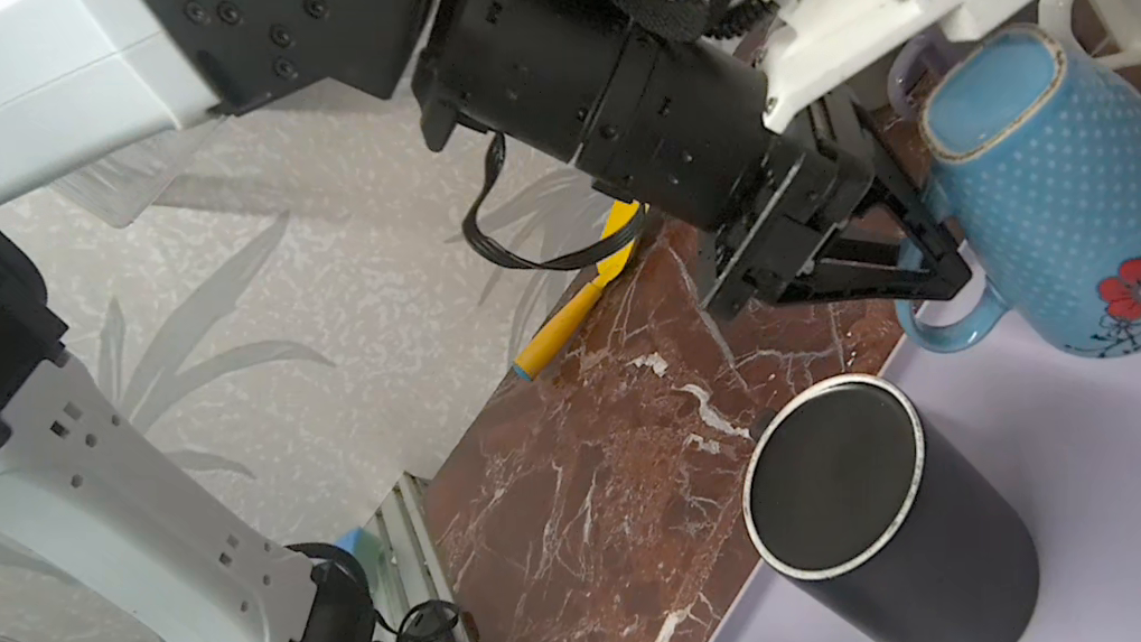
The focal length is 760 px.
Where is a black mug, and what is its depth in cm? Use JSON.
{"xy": [879, 522], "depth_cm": 26.2}
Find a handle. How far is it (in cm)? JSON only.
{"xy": [580, 303], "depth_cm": 70.6}
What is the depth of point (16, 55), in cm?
21.4
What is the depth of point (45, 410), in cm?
32.9
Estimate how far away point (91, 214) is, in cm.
64.7
